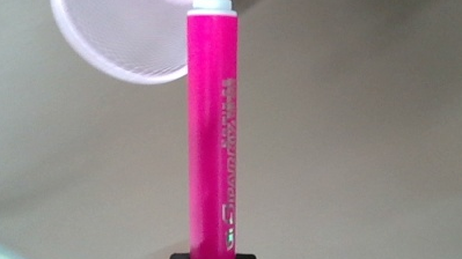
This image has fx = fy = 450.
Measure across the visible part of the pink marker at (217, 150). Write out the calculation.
Physical size ≈ 1.4 cm
Edge pixels: (189, 150), (235, 150)
Size in pixels = 235 - 189 = 46 px
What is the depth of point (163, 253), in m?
0.604
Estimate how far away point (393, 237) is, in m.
0.485
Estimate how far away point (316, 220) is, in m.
0.489
